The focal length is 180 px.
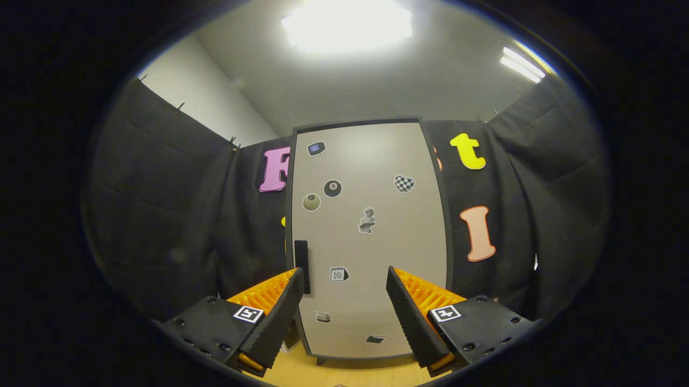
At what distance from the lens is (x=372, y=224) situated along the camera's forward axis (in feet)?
1.211

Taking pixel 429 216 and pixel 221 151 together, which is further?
pixel 221 151

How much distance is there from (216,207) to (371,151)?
0.976 metres

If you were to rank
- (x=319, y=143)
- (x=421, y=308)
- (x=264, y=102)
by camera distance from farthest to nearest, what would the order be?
(x=264, y=102) > (x=319, y=143) > (x=421, y=308)

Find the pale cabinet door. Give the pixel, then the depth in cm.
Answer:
[377,161], 40.6 cm

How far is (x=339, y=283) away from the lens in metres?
0.343

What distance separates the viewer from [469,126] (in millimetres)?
820

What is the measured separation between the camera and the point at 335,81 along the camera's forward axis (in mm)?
1168

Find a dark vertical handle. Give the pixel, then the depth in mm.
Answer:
[301,258], 357 mm

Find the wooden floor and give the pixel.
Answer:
(344, 371)

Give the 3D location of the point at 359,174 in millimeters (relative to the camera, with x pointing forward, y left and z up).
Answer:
(403, -24, 68)

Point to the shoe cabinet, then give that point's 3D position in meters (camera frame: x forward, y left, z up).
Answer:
(371, 236), at (0.362, -0.047, -0.087)

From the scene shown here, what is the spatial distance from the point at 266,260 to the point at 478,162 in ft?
4.229

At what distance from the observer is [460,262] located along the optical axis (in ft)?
2.188

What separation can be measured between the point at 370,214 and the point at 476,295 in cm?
81.1

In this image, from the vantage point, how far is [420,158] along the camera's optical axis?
1.286 feet

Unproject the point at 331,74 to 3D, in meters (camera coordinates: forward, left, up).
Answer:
(1.097, 0.151, 1.196)

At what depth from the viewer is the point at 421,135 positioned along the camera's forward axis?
408 mm

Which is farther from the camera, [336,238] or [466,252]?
[466,252]

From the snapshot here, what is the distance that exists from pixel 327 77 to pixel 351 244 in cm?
151.6

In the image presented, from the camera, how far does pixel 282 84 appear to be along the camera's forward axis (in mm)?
1178

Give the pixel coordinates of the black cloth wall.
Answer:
(161, 215)
